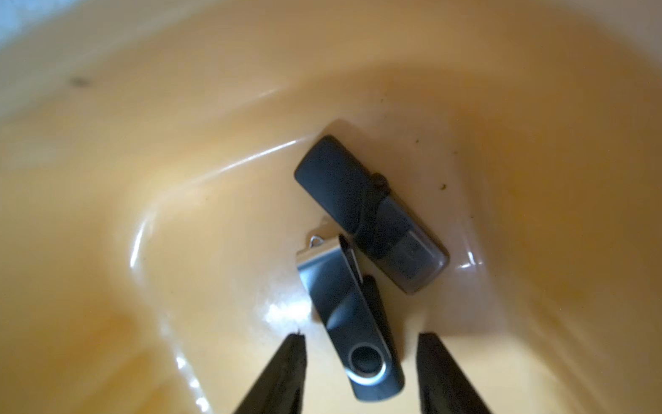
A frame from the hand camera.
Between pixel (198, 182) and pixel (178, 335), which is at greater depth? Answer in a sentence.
In terms of distance to the camera, between pixel (198, 182) and pixel (178, 335) the larger belongs to pixel (178, 335).

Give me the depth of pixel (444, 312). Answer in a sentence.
From where the picture was taken, pixel (444, 312) is about 100 millimeters away.

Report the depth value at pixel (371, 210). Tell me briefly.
From the lens, pixel (371, 210) is about 86 millimeters away.

